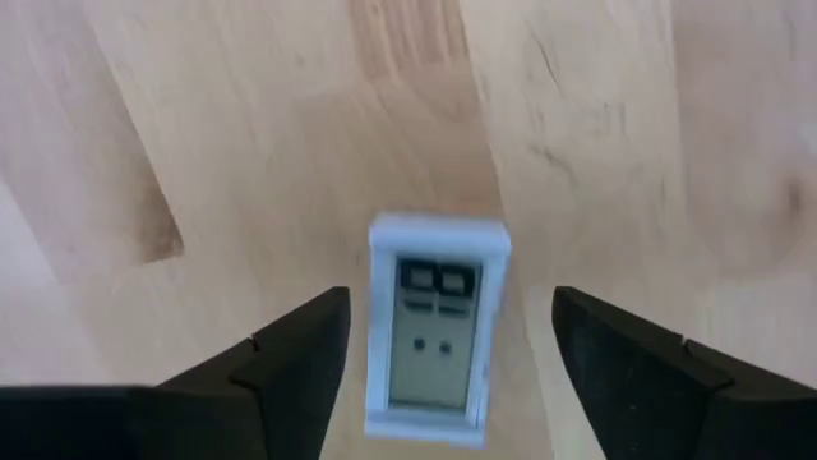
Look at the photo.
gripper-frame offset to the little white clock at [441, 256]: 0.4 cm to the left; 1.7 cm up; 1.0 cm back.
